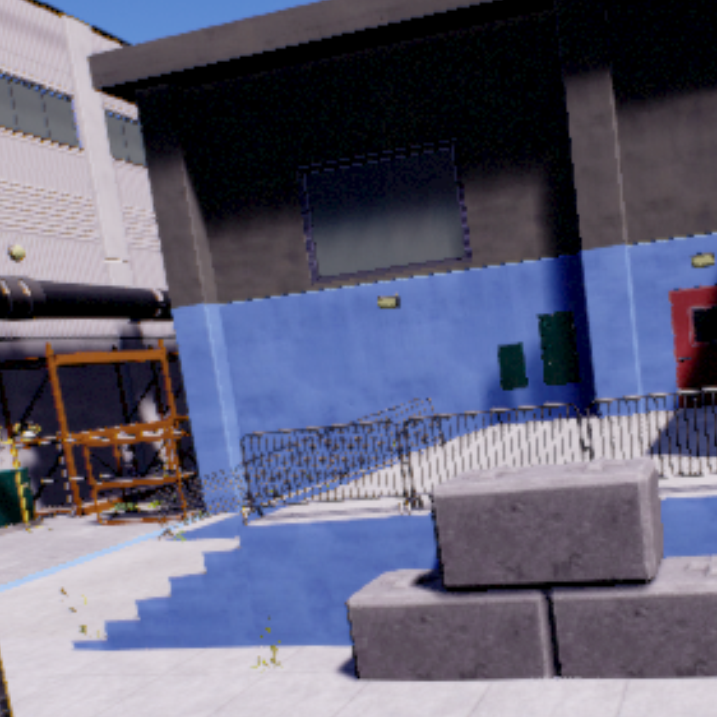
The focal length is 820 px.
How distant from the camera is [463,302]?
18.6 m

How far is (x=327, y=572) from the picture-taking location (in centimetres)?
897

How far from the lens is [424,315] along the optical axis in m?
19.0

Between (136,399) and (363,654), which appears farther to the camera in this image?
(136,399)

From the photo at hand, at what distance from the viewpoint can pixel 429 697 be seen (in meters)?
7.01

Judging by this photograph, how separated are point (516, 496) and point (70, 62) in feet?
88.0

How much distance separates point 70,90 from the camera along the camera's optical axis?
2963 centimetres

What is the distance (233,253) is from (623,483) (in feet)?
51.6

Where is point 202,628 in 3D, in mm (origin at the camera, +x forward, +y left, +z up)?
(9699, 1720, -3158)

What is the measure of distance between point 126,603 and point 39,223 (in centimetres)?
1731

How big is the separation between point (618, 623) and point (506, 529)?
1.29 m

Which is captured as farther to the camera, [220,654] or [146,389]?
[146,389]

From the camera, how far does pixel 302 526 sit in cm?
908

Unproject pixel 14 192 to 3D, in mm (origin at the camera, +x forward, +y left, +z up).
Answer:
(26920, 9364, 4456)

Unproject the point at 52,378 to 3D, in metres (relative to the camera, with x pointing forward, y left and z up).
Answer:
(24.34, 7.84, -0.76)

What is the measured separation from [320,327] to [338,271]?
1377 mm

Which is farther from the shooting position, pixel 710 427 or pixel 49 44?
pixel 49 44

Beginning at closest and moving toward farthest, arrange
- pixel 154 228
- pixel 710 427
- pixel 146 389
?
pixel 710 427, pixel 146 389, pixel 154 228

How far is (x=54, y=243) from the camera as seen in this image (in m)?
27.9

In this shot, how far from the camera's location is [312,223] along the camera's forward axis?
66.6 feet

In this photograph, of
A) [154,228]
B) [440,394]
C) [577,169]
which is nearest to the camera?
[577,169]

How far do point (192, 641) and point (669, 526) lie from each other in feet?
18.6

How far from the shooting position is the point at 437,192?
62.1ft
